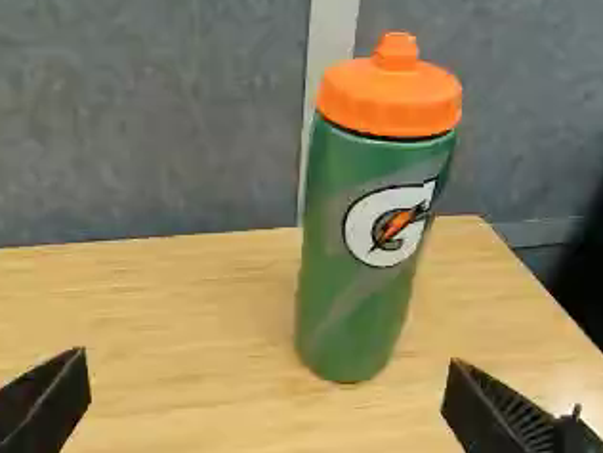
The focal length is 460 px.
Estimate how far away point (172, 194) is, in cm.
45.1
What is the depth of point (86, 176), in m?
0.427
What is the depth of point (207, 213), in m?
0.469
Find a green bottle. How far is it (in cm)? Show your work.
Position in the image: (361, 253)
Opposite edges: (306, 195), (432, 219)
Span in pixels = √((432 − 306)² + (219 − 195)²) = 128 px
True span ≈ 6.7 cm
Distance from the camera = focal length × true span / span in pixels = 460 × 6.7 / 128 = 24.1 cm
